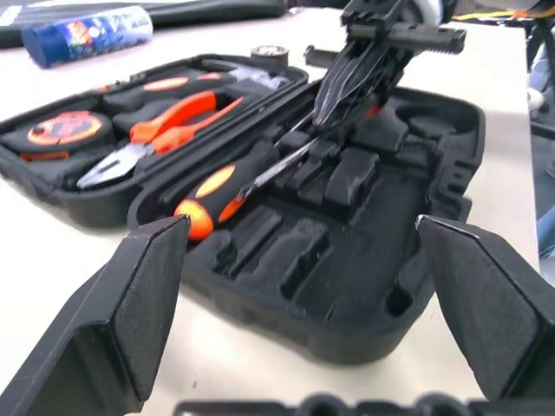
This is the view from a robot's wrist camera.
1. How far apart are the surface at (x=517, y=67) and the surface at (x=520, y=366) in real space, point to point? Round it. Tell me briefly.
As the crow flies, the surface at (x=517, y=67) to the surface at (x=520, y=366) is 0.49 m.
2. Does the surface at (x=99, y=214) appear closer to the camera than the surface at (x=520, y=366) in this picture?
No.
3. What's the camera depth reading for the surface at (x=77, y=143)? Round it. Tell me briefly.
Measured from the camera, the surface at (x=77, y=143) is 0.21 m away.
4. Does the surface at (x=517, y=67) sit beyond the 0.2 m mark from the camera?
Yes.
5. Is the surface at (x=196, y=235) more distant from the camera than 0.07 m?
Yes.
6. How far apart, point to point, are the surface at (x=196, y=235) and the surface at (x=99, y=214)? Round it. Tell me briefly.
The distance of the surface at (x=196, y=235) from the surface at (x=99, y=214) is about 0.06 m.
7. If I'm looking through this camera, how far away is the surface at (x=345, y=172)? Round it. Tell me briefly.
In this image, the depth of the surface at (x=345, y=172) is roughly 0.20 m.
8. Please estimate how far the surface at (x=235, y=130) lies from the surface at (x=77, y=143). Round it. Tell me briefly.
The distance of the surface at (x=235, y=130) from the surface at (x=77, y=143) is about 0.10 m.
